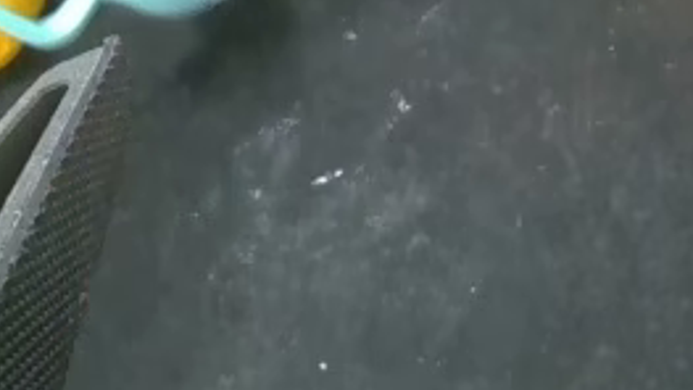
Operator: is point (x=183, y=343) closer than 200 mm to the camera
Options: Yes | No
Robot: No
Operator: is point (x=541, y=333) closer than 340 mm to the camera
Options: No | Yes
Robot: Yes
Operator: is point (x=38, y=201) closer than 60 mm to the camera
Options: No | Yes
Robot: No
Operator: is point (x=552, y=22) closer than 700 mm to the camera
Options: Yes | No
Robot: Yes
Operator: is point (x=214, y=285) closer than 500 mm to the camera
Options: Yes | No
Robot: Yes
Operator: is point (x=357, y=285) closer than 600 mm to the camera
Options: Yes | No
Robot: Yes
